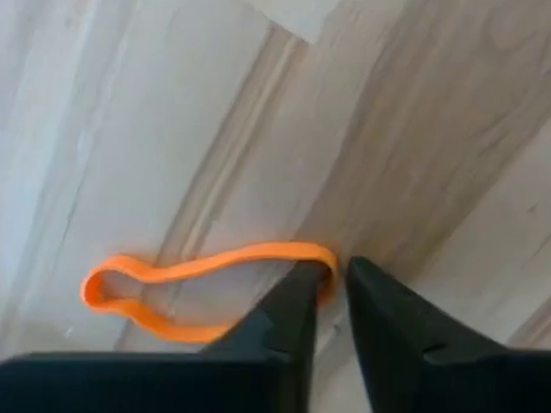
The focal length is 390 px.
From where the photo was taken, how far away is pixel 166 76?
0.10m

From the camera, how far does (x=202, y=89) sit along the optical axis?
0.316ft

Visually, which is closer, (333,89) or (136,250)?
(333,89)

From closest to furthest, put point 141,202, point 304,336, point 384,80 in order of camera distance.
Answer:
point 304,336 → point 384,80 → point 141,202

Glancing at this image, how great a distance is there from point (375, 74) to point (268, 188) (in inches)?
1.50

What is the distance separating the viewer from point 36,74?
0.343ft

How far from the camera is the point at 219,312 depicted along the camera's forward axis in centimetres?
11.6

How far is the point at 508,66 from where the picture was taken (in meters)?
0.08

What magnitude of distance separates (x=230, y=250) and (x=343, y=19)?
65 millimetres

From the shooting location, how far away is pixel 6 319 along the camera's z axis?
135 millimetres

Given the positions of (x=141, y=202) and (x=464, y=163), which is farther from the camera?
(x=141, y=202)

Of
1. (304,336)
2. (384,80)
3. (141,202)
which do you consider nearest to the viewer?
(304,336)

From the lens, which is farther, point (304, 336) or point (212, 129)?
point (212, 129)

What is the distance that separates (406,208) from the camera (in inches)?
3.72

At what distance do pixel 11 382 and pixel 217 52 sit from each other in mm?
78

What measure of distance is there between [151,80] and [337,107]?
47 mm

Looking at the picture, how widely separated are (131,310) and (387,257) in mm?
78

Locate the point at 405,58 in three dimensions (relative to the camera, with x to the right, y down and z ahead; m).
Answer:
(0.029, -0.033, 0.084)

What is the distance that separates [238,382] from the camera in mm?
35

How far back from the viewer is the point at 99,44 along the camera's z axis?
9.8 cm

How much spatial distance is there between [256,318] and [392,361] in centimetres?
2.6

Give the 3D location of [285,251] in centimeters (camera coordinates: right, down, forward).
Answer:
(0.3, 1.2, 10.4)

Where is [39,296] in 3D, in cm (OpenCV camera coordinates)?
(-7.6, 2.9, 12.9)
